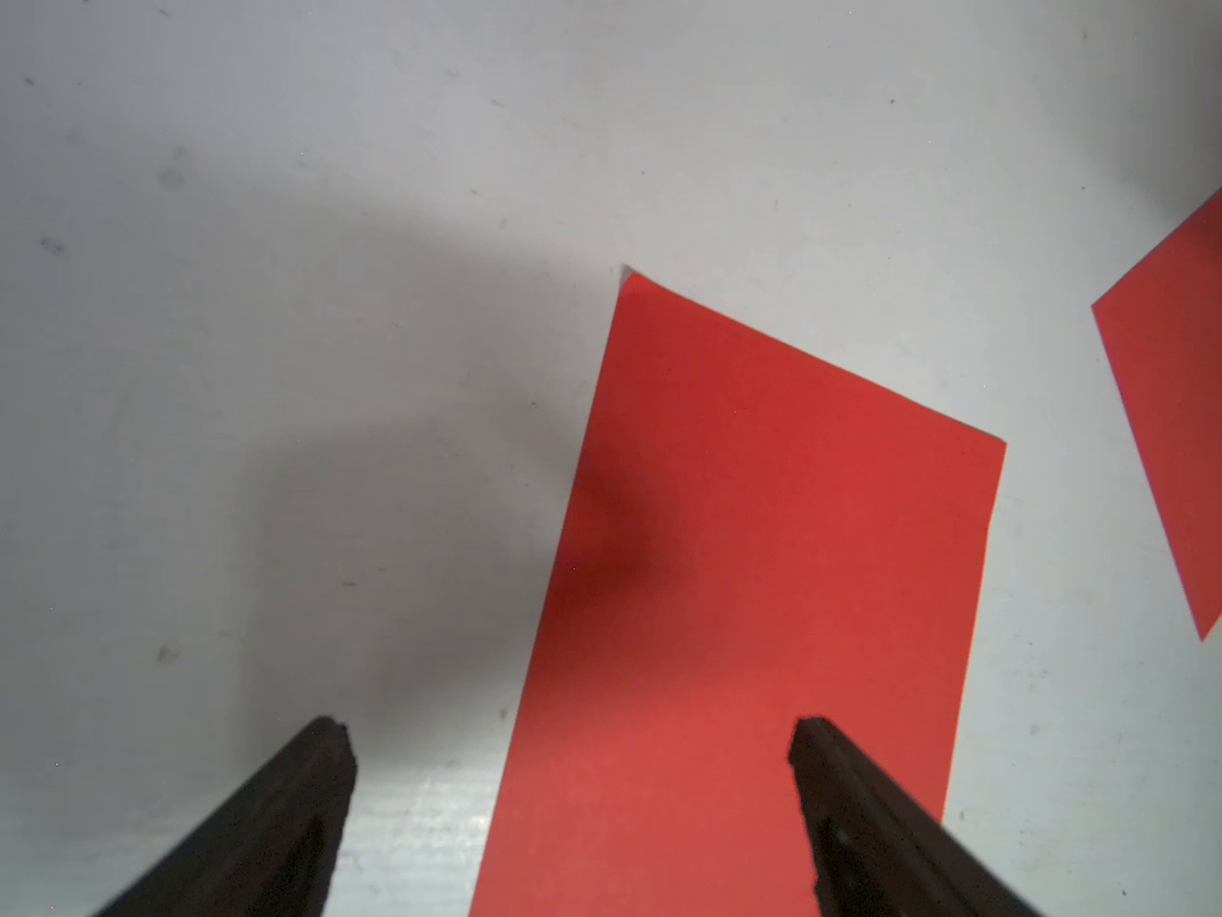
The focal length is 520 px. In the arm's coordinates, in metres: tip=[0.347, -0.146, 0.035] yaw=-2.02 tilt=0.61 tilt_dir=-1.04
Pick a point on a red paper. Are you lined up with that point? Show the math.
Red paper: at (763, 590)
Going straight down, the gripper lands at: (536, 687)
Gap right in the picture: about 0.064 m
Gap up in the picture: about 0.015 m
Picture right, in the arm's axes = (cos(yaw), sin(yaw)) = (cos(-2.02), sin(-2.02)) = (-0.434, -0.901)
Picture up, in the arm's axes = (-sin(yaw), cos(yaw)) = (0.901, -0.434)
Move = gap right * picture right + gap up * picture up = 0.064 * (-0.434, -0.901) + 0.015 * (0.901, -0.434) = (-0.014, -0.064) m
Target = tip + move = (0.347, -0.146) + (-0.014, -0.064) = (0.333, -0.210) m
Distance to move = sqrt((-0.014)^2 + (-0.064)^2) = 0.066 m
Lined up (within 0.02 m)? 0.066 >= 0.02, so no
